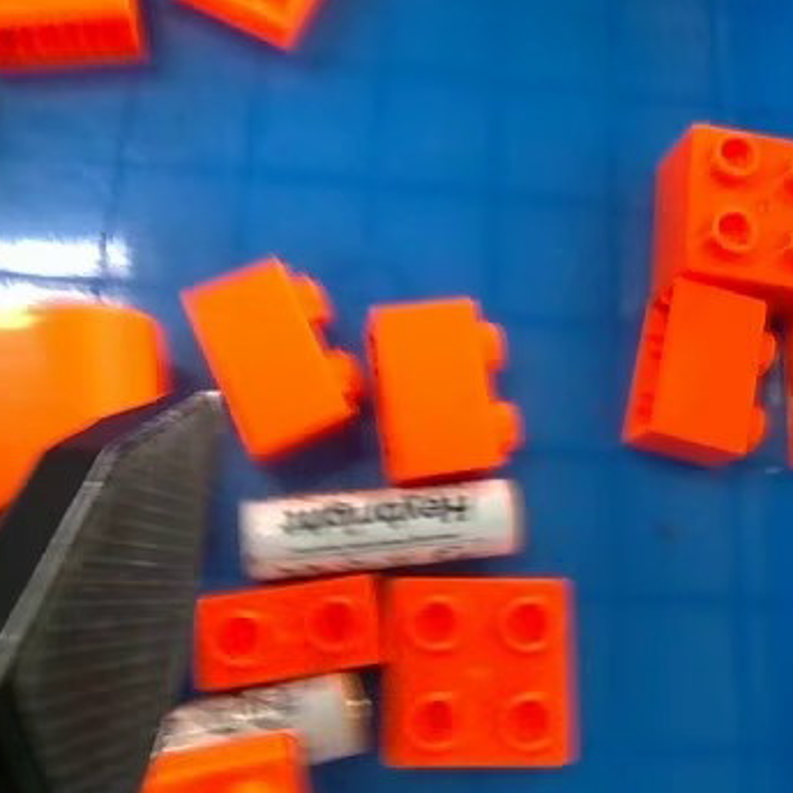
> Give me the depth of the white battery at <360, 531>. Measure in meters. Format: JSON
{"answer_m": 0.146}
> In the real world, how long is the white battery at <360, 531>? Measure in meters. Format: JSON
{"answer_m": 0.046}
> Looking at the white battery at <360, 531>, how wide is it? Measure in meters. Format: JSON
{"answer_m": 0.012}
